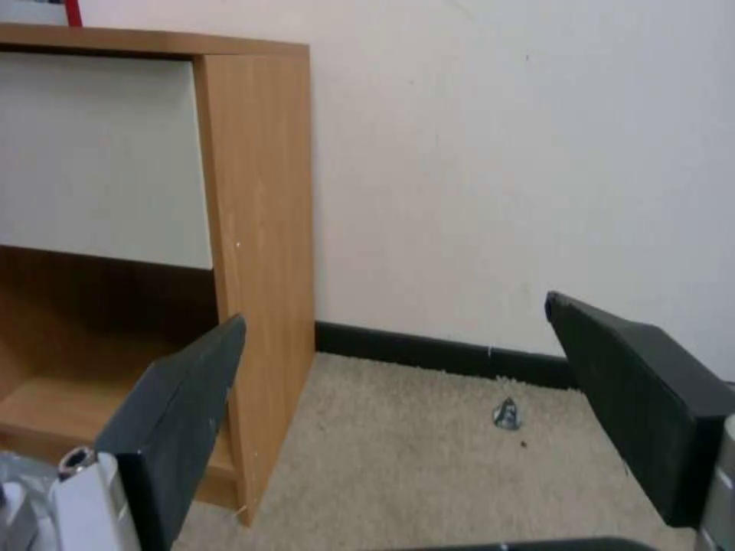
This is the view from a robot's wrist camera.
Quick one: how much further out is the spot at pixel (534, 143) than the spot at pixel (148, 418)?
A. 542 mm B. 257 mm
A
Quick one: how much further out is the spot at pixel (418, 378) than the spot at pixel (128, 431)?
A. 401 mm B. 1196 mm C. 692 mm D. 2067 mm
C
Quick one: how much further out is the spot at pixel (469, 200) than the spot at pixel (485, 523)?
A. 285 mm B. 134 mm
B
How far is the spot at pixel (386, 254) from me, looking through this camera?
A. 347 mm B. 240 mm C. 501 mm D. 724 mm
D
